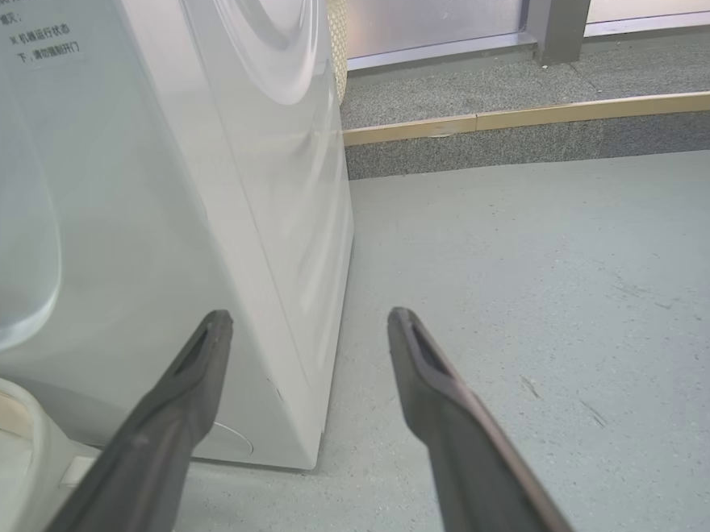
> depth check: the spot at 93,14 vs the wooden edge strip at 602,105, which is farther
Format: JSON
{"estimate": "wooden edge strip at 602,105"}
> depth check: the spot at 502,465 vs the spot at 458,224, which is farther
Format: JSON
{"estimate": "spot at 458,224"}
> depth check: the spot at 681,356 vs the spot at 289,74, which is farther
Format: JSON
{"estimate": "spot at 681,356"}
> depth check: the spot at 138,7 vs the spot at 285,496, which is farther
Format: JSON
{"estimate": "spot at 285,496"}
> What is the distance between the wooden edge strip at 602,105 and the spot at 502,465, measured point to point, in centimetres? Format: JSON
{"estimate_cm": 84.2}
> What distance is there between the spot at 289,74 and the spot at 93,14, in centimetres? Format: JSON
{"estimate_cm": 21.2}
